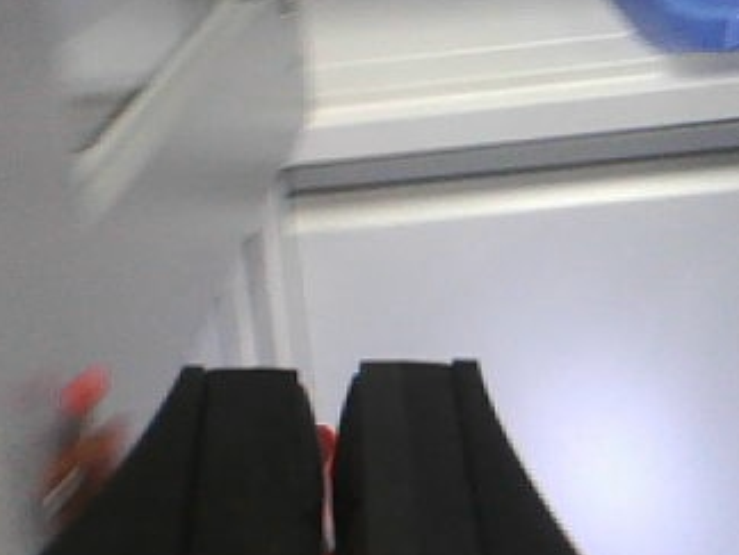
- depth reading for the point at (566,215): 68 centimetres
- the point at (55,286)/the point at (667,71) farther from lens: the point at (667,71)
- distance camera to the point at (19,341): 29 centimetres
- camera distance the point at (286,83) minus the point at (379,528): 53 centimetres
- the point at (286,83) to the point at (19,341) dist: 36 centimetres
